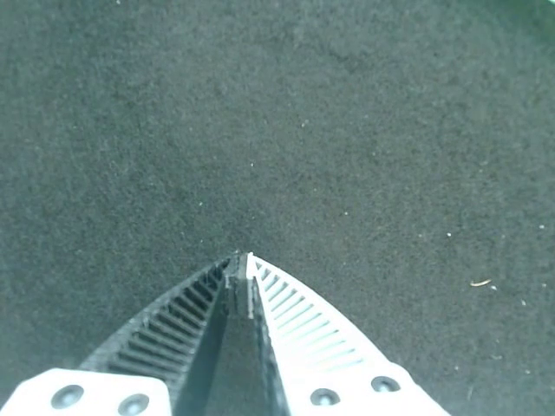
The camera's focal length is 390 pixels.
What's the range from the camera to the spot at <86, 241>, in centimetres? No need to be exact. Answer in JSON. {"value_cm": 17}
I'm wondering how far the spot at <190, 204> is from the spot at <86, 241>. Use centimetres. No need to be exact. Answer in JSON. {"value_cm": 5}
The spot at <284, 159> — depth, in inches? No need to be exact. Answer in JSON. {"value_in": 7}
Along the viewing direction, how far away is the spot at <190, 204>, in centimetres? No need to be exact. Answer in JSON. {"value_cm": 17}
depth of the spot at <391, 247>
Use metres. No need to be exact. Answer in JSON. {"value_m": 0.17}
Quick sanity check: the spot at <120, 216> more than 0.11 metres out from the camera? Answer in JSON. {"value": true}
